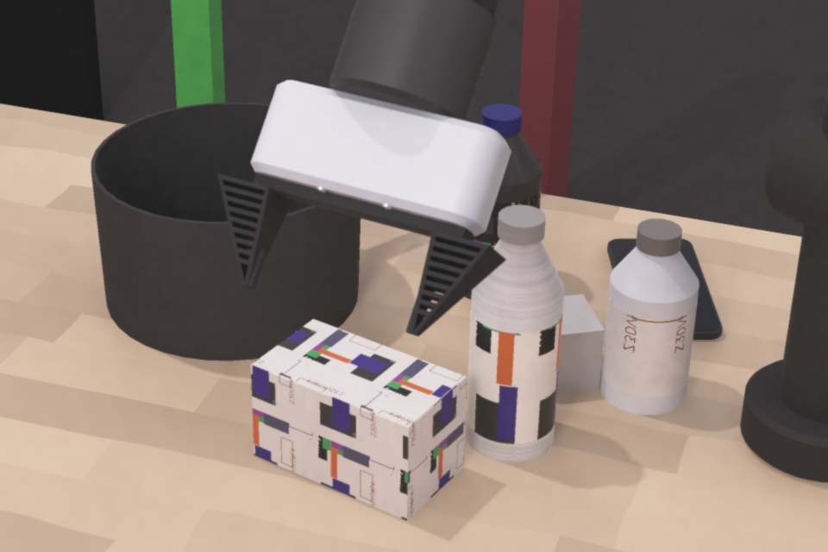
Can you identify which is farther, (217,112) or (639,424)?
(217,112)

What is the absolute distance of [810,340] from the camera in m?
1.10

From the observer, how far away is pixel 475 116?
10.516ft

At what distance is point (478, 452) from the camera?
1149 mm

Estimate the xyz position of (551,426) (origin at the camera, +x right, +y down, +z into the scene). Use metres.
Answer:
(0.092, 0.101, 1.147)

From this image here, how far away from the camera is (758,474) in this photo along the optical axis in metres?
1.14

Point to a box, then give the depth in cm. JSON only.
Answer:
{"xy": [359, 417], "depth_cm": 106.9}

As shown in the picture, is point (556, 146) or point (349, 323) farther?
point (556, 146)

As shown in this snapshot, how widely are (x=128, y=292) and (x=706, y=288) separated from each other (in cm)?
44.2

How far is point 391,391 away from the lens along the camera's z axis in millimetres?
1081

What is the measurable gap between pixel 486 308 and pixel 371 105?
0.32 m

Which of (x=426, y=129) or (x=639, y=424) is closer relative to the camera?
(x=426, y=129)

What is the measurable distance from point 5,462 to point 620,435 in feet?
1.36

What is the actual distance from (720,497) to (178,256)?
406mm

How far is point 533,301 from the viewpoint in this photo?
1082mm

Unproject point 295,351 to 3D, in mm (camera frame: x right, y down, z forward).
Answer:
(-78, 49, 1119)

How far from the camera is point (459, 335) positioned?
4.185 ft

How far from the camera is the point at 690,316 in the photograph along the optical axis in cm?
116.4
